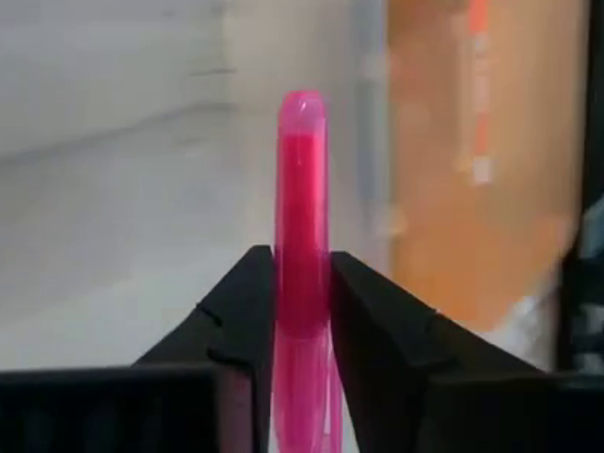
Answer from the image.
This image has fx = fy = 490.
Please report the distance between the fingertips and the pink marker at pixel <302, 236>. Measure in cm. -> ~1.6 centimeters
